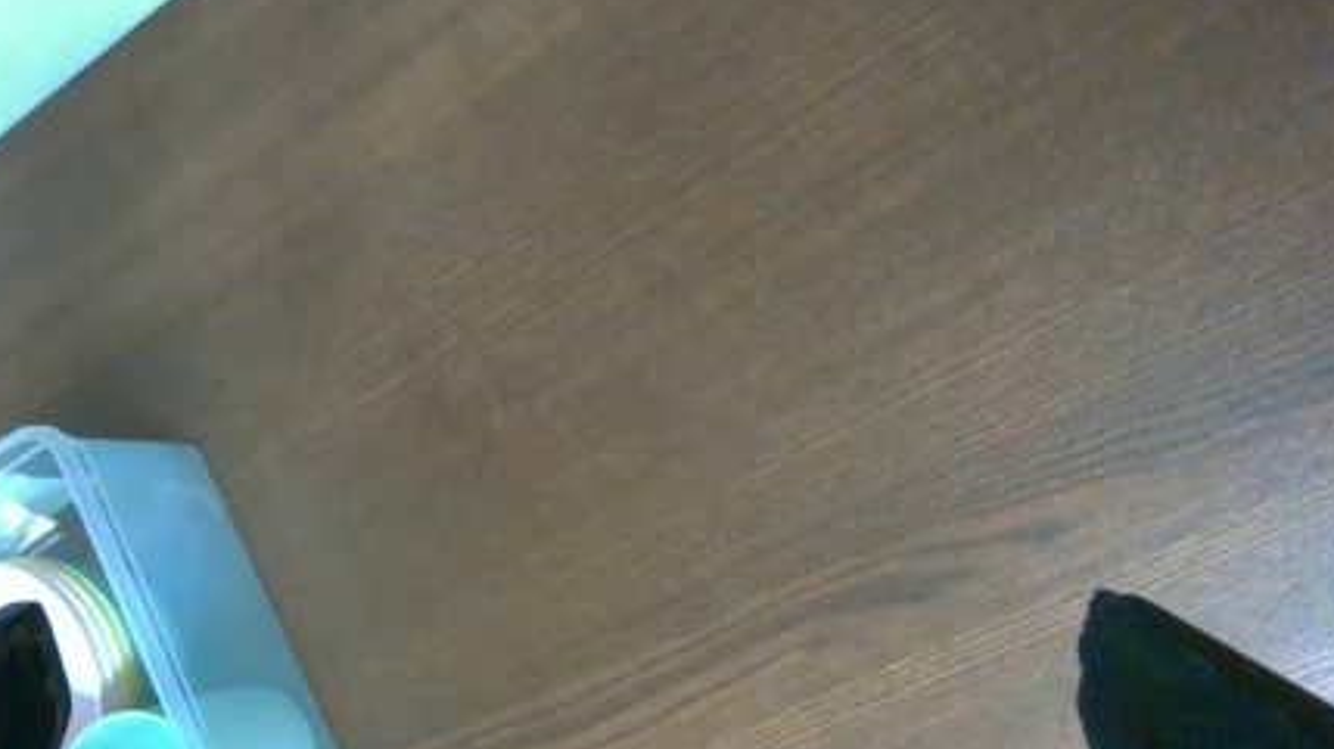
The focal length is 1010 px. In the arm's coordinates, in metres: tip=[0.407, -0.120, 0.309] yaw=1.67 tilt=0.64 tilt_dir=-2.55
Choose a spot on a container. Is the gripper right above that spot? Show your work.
Container: pixel (97, 505)
Where the gripper would land: (821, 477)
Offset right in the image ≈ -0.271 m
Offset up in the image ≈ -0.013 m
Image right, in the arm's axes = (cos(yaw), sin(yaw)) = (cos(1.67), sin(1.67)) = (-0.099, 0.995)
Image up, in the arm's axes = (-sin(yaw), cos(yaw)) = (-0.995, -0.099)
Move = offset right × image right + offset up × image up = -0.271 × (-0.099, 0.995) + (-0.013) × (-0.995, -0.099) = (0.040, -0.268) m
Goal = tip + move = (0.407, -0.120) + (0.040, -0.268) = (0.447, -0.388) m
Length of the move = √(0.040² + (-0.268)²) = 0.271 m
Lined up (within 0.02 m)? 0.271 ≥ 0.02, so no
